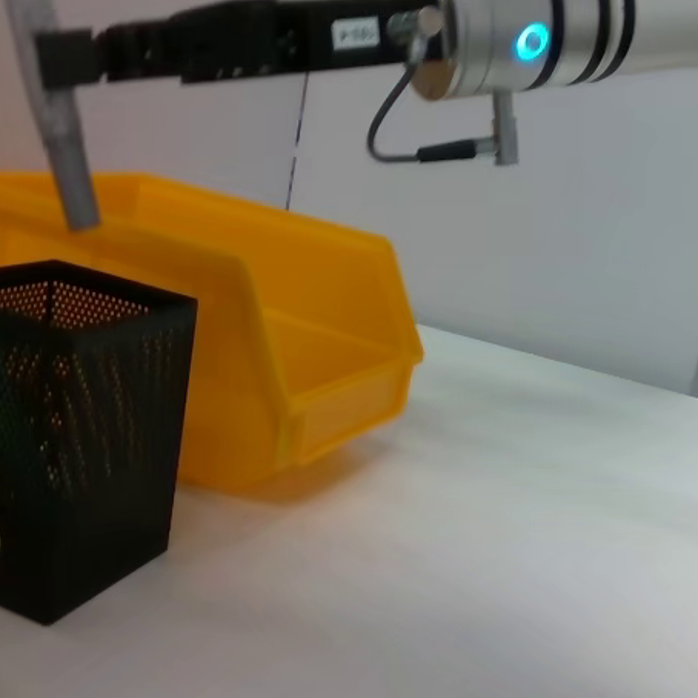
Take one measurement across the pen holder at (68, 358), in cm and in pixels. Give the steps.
Actual size ≈ 13.8 cm
Edges: (69, 265), (69, 611)
Size in the image = 611 − 265 = 346 px
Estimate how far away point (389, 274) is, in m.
0.530
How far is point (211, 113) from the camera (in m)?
0.730
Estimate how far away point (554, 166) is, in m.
0.816
